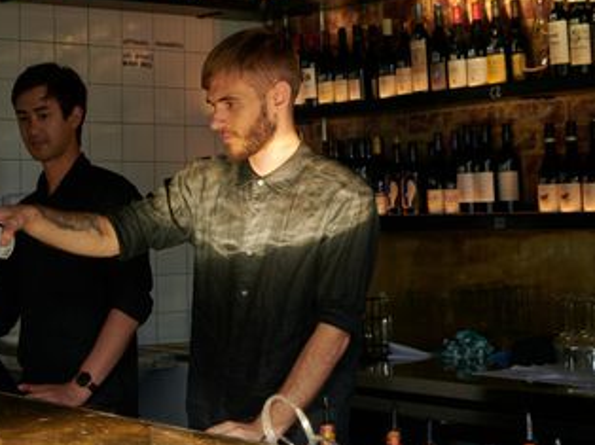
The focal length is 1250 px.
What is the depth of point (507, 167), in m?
4.06
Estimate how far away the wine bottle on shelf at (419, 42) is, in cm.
427.7
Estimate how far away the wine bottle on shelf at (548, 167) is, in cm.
399.6
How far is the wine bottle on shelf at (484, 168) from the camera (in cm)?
409.8
